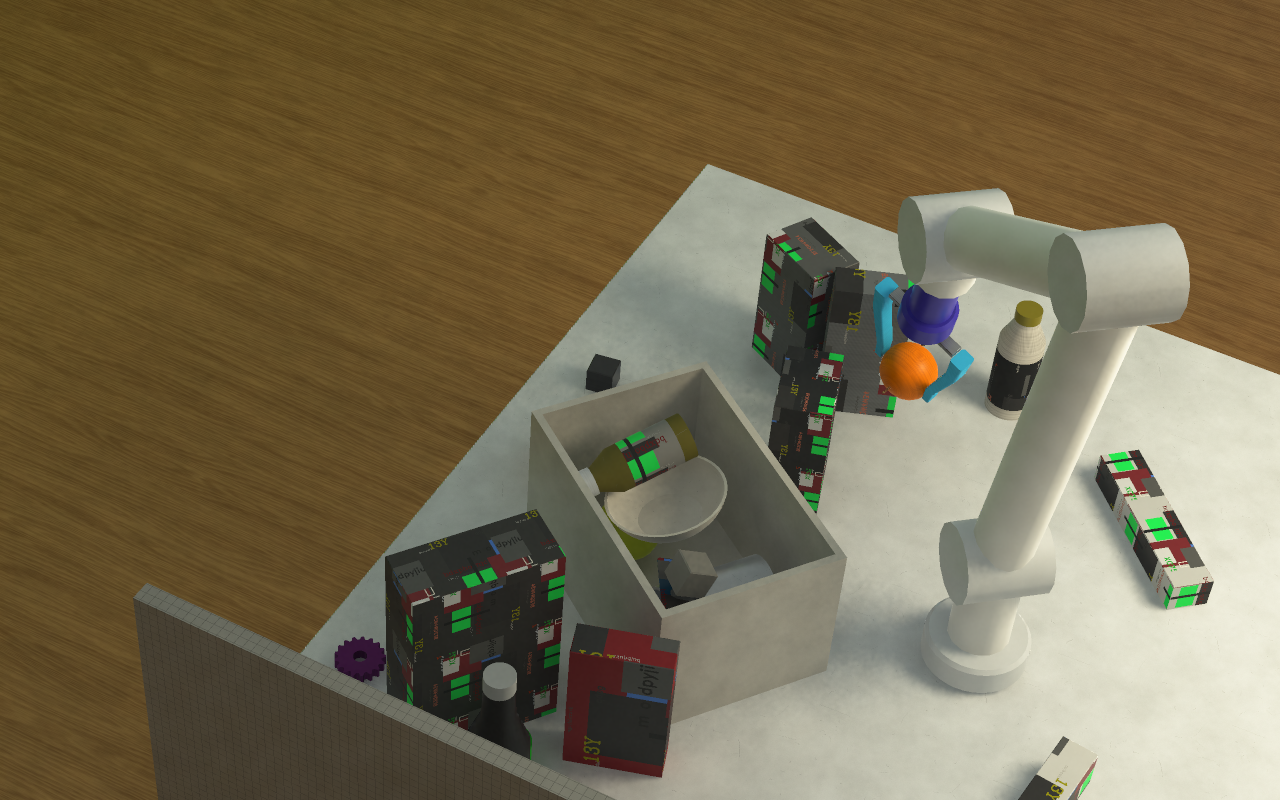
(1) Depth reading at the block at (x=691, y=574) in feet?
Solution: 7.6 feet.
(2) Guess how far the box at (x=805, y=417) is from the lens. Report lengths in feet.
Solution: 8.1 feet.
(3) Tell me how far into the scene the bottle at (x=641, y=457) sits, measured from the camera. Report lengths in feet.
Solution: 7.8 feet.
